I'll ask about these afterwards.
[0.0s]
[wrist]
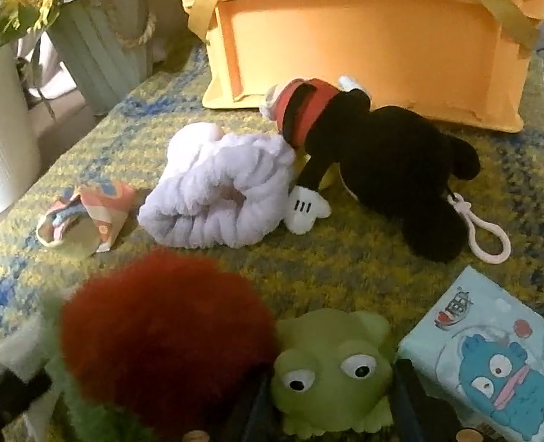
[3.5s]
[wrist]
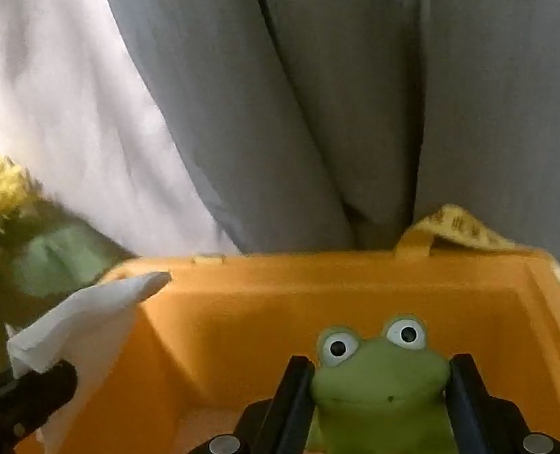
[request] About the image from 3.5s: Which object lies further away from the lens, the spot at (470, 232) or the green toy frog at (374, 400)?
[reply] Of the pair the spot at (470, 232) and the green toy frog at (374, 400), the one farther out is the spot at (470, 232).
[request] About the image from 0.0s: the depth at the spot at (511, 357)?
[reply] The estimated depth of the spot at (511, 357) from the camera is 0.101 m.
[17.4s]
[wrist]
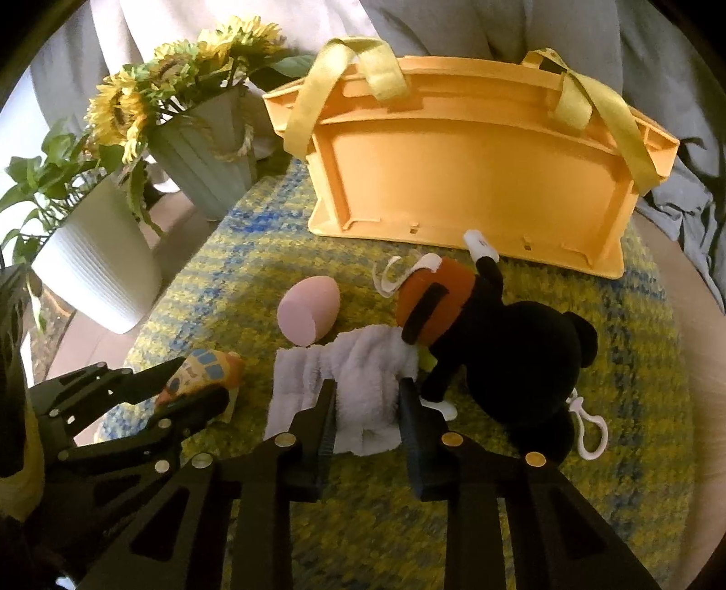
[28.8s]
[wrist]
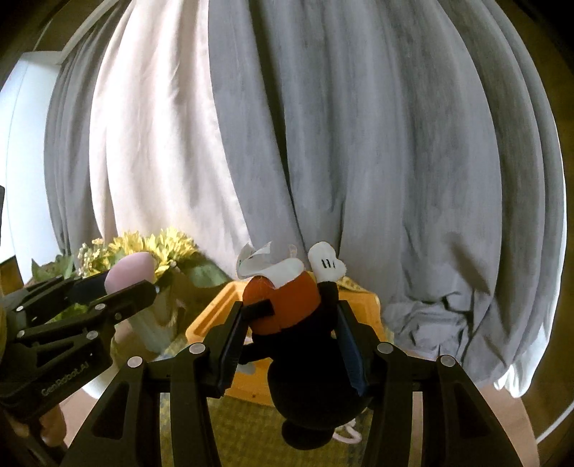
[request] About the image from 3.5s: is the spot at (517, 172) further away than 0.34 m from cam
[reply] Nope.
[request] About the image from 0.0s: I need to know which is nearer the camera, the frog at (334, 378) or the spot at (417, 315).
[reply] In the depth comparison of the frog at (334, 378) and the spot at (417, 315), the closer one is the frog at (334, 378).
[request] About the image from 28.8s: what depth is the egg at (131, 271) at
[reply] From the lens, the egg at (131, 271) is about 0.122 m away.
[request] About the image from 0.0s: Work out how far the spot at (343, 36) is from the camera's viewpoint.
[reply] Measured from the camera, the spot at (343, 36) is 0.255 m away.
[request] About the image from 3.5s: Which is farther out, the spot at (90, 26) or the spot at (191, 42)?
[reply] Comparing how far the spot at (90, 26) and the spot at (191, 42) are from the camera, the farther is the spot at (90, 26).
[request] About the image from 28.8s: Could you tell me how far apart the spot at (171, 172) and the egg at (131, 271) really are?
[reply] The actual distance between the spot at (171, 172) and the egg at (131, 271) is close to 0.374 m.
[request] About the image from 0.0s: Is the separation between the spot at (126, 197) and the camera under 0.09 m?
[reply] Nope.
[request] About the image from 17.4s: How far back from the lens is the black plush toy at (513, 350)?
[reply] As far as I can tell, the black plush toy at (513, 350) is 0.109 m from the camera.
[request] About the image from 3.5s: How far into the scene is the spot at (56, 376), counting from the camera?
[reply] The picture puts the spot at (56, 376) at a depth of 0.133 m.
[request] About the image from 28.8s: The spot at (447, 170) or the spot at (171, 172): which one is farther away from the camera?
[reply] Of the spot at (447, 170) and the spot at (171, 172), the camera is farther from the spot at (171, 172).
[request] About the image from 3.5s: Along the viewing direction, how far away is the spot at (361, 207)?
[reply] Looking through the camera, the spot at (361, 207) is about 0.266 m away.
